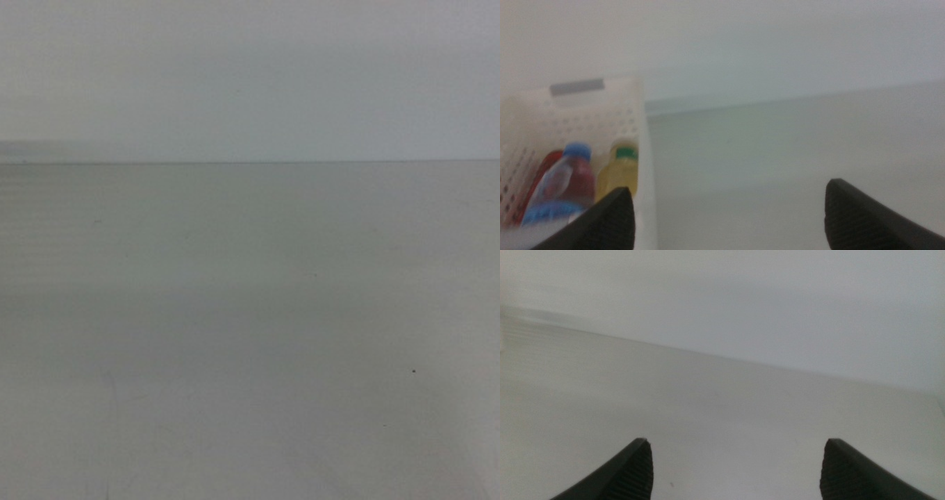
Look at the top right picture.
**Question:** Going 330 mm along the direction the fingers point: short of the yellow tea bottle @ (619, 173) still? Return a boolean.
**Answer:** false

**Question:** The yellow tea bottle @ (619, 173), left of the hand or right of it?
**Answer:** left

